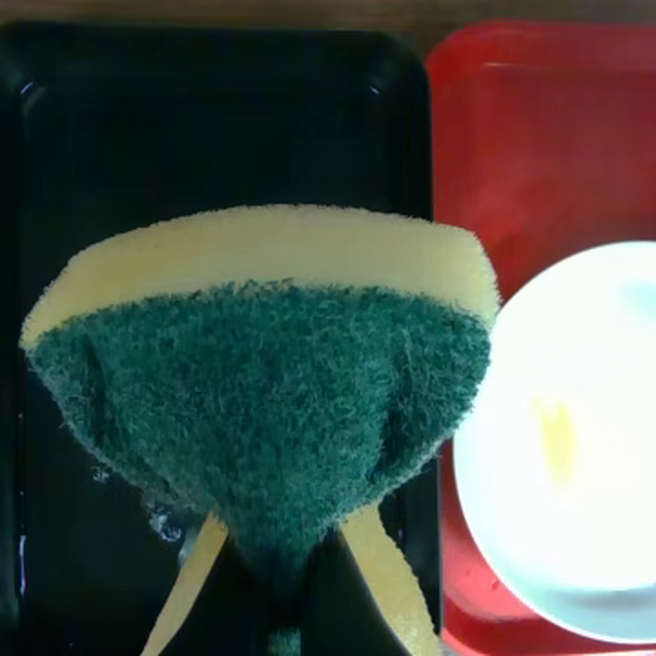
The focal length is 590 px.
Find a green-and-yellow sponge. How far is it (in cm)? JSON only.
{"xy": [256, 338], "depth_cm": 6.0}
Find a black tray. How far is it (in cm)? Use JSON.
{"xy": [141, 126], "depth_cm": 27.3}
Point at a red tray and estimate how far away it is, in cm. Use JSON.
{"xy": [624, 133], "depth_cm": 29.9}
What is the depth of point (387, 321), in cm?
6.1
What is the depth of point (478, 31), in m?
0.279
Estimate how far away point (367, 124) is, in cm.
28.3
